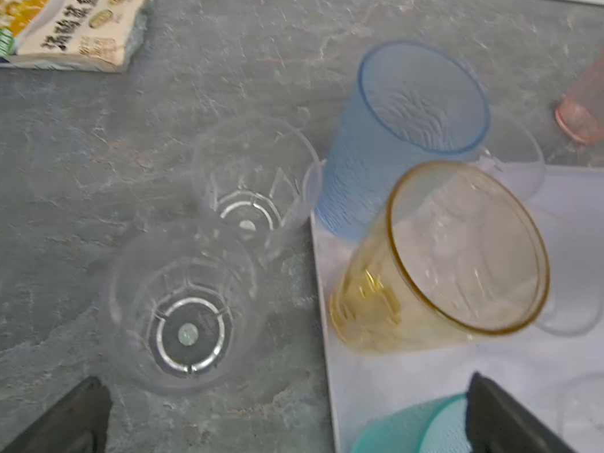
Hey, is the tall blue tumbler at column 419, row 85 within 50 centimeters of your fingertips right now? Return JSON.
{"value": true}

